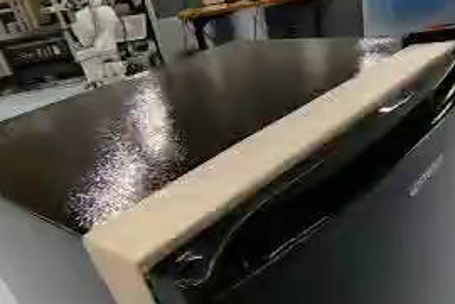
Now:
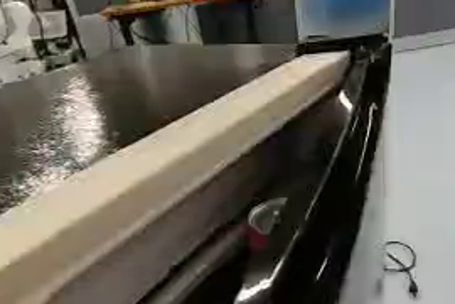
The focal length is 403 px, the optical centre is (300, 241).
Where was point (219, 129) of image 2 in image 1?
[351, 111]
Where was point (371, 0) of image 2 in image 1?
out of view
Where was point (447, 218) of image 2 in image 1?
out of view
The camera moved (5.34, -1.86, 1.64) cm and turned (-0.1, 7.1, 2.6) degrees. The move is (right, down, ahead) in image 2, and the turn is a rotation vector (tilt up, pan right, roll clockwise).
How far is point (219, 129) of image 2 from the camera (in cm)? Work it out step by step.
In image 1: (351, 111)
Lens distortion: small
With the camera's turn undone = (351, 111) rotated by (0.1, -7.1, -2.6) degrees = (295, 110)
Disparity in x = 295 - 219 = 76 px
Pixels from centre = 295 - 300 = -5 px
Depth = (focal length * move right - pixels from centre * move ahead) / disparity = (403 * 5.34 - (-5) * 1.64) / 76 = (2152.02 - (-8.2)) / 76 = 2160.22 / 76 = 28.4 cm
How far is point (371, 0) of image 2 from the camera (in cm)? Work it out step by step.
In image 1: out of view, so can't triangulate
Depth by eye: about 345.9 cm
